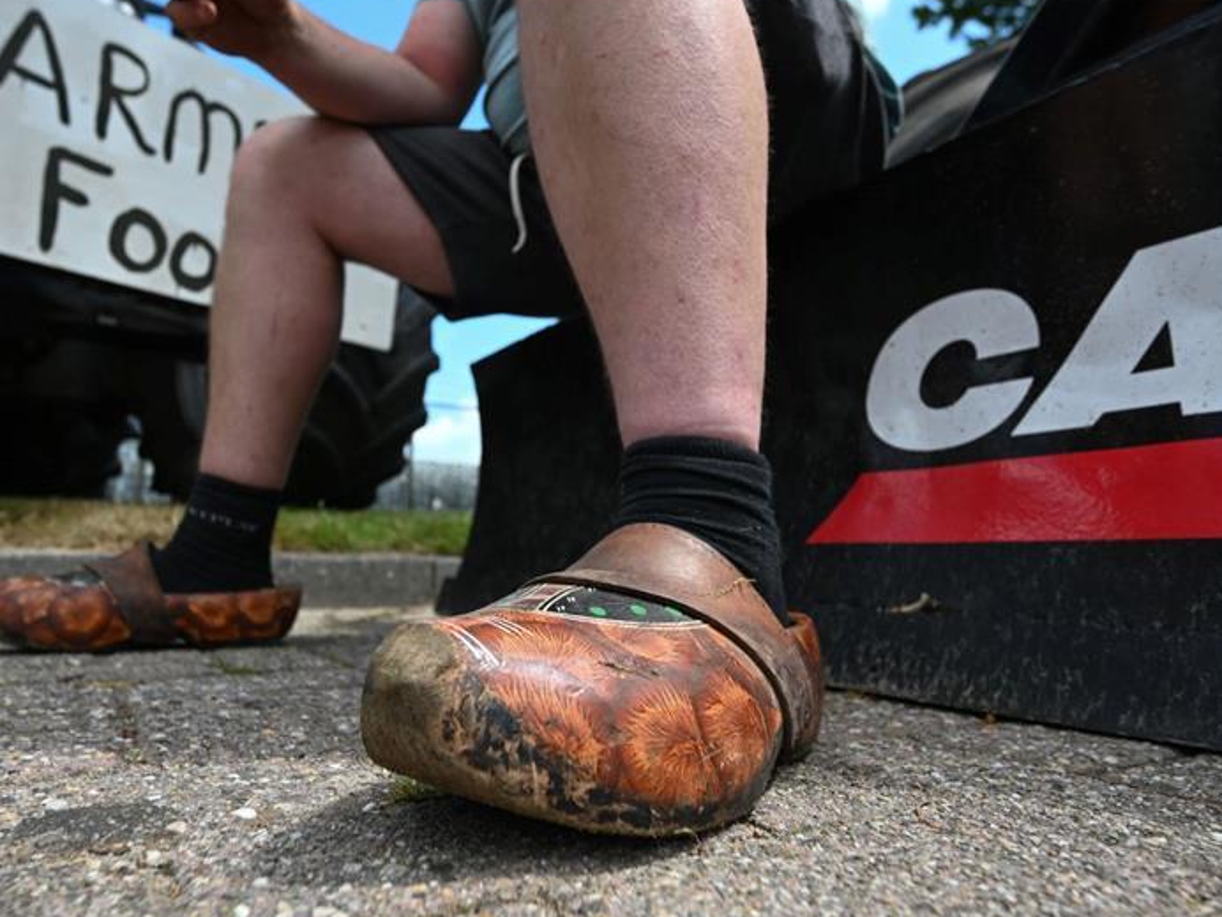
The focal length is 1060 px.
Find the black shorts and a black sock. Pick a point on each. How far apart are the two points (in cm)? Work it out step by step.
Black shorts: pixel (541, 274), depth ≈ 110.8 cm
Black sock: pixel (709, 500), depth ≈ 67.7 cm
Difference in the image plane ≈ 27.7 cm
Depth difference = 110.8 - 67.7 = 43.1 cm
Total distance = √(difference in the image plane² + depth difference²) = √(27.7² + 43.1²) = 51.2 cm
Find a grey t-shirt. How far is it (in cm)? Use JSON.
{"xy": [514, 92], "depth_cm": 105.6}
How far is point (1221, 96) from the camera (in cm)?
78.2
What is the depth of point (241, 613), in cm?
116.3
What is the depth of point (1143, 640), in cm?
80.6
